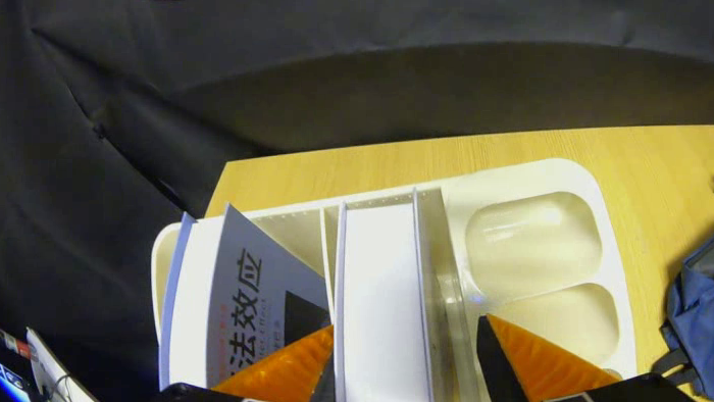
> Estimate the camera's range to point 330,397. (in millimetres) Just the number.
94
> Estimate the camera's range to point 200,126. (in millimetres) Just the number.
476
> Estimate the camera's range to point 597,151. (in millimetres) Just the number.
366
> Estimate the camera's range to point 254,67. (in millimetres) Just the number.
369
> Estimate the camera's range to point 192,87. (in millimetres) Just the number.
398
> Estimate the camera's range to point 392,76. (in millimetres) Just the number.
364
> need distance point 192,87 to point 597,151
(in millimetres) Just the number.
599
